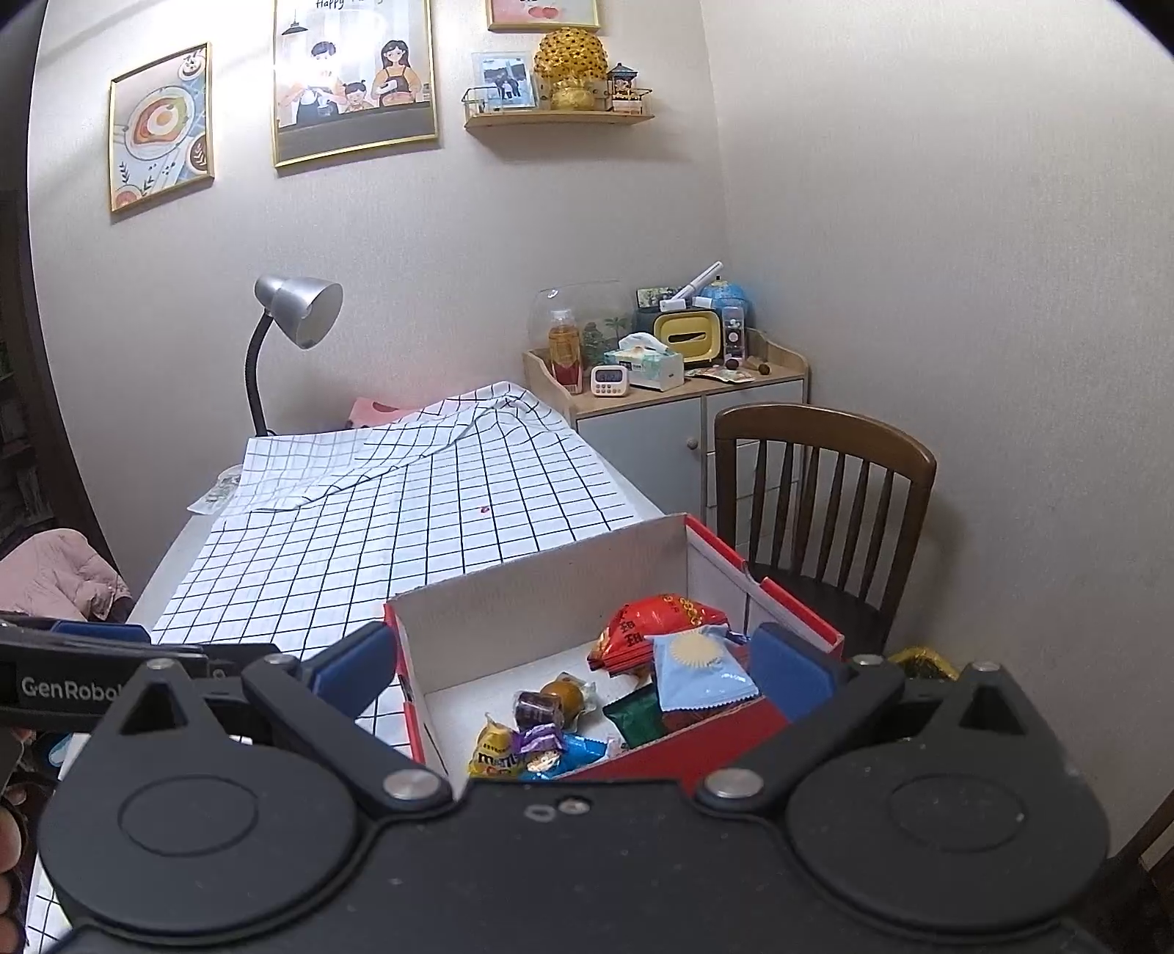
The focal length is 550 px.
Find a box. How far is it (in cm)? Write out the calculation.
Location: (650, 369)
Edge pixels: (605, 363), (684, 373)
Apparent size = √((684 − 605)² + (373 − 363)²) = 80 px
True size ≈ 17.8 cm
Distance from the camera = focal length × true size / apparent size = 550 × 17.8 / 80 = 122.4 cm
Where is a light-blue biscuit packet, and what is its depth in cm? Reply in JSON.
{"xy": [698, 674], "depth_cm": 32.6}
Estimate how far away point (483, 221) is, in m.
1.155
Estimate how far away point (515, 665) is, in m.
0.486
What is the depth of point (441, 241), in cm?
114.5
